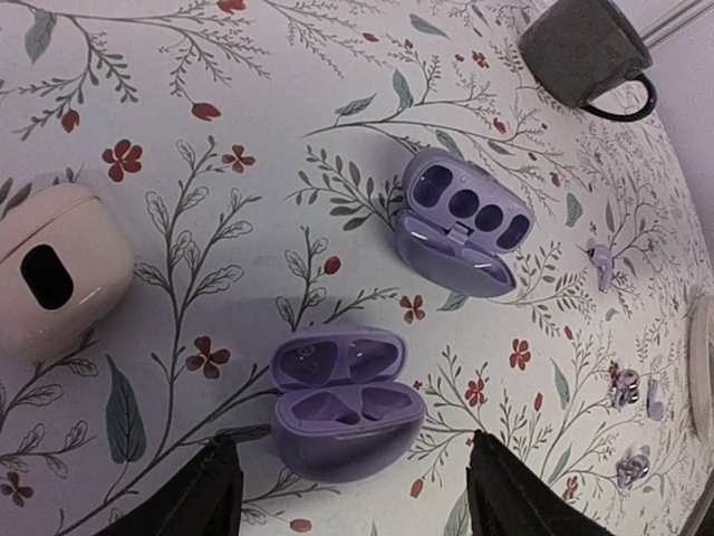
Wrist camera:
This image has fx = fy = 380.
Suppose the picture is rotated 180 degrees. Which side of the gripper would the glossy earbud at column 600, row 256 then be on, left or right?
left
If the photo were flipped upside down, which of the dark mug or the glossy earbud at column 600, row 256 would end up nearer the bottom edge?
the dark mug
